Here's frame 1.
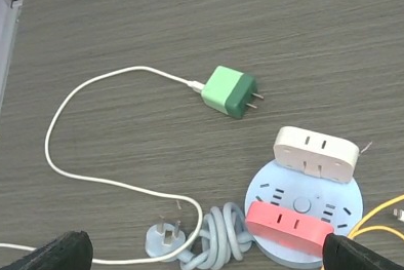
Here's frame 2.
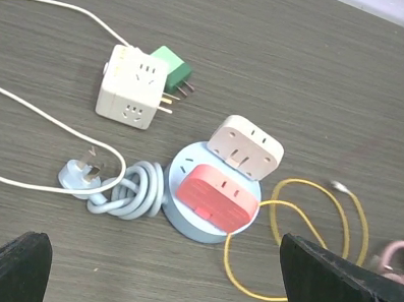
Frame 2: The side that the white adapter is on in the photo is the left.
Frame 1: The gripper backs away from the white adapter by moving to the left.
